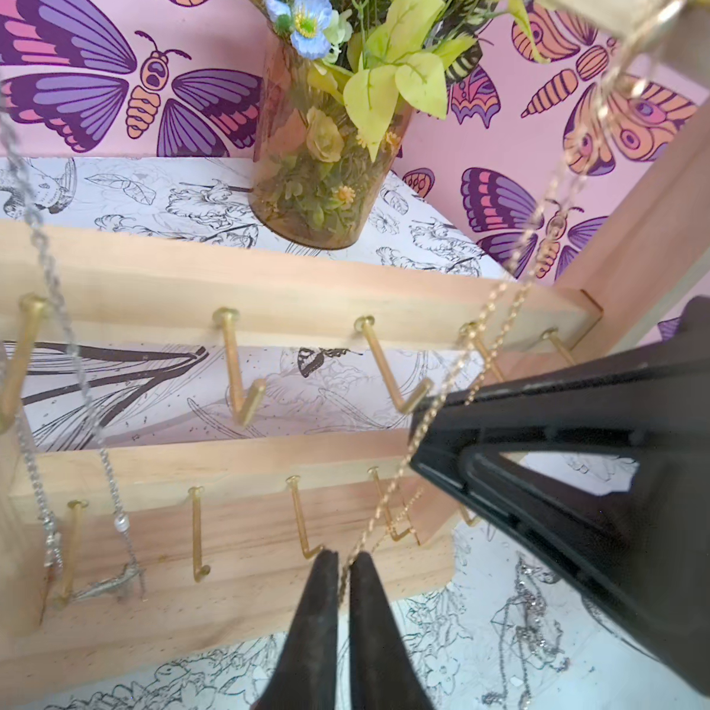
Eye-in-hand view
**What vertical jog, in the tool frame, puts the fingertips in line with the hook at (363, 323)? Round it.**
Up: 4 centimeters.

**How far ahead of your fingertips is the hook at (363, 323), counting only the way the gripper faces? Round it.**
About 4 centimeters.

